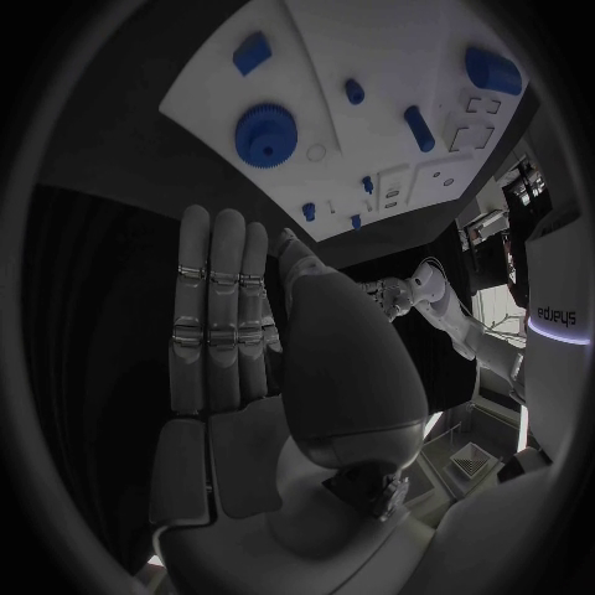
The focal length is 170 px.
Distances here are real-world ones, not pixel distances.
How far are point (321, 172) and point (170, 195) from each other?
0.20 meters

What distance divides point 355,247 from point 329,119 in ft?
1.38

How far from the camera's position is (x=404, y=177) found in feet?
0.66

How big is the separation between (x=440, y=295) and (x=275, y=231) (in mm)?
444

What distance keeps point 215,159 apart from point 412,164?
0.27 meters

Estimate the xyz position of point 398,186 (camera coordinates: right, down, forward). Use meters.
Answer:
(0.176, -0.147, 0.221)

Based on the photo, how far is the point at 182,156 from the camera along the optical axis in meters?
0.13

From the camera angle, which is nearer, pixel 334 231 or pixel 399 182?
pixel 399 182

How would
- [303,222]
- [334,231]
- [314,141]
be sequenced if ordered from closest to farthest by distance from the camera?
1. [314,141]
2. [303,222]
3. [334,231]

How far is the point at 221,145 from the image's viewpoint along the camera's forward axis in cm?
13.1

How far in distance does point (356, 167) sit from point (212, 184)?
192 millimetres

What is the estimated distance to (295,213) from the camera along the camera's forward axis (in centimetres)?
28.2

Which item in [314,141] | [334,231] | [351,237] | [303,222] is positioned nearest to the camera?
[314,141]

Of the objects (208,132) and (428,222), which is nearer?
(208,132)

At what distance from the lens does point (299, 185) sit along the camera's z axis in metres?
0.21

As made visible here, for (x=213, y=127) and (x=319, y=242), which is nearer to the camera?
(x=213, y=127)

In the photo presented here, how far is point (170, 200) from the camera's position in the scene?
0.574 ft

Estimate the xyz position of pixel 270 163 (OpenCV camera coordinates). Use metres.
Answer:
(-0.022, -0.108, 0.146)

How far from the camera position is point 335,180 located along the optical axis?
8.43 inches

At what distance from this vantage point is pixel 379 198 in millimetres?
254

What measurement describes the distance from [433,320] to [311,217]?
0.45 meters

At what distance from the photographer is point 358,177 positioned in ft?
0.69

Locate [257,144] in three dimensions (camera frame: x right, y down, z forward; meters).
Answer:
(-0.032, -0.108, 0.121)
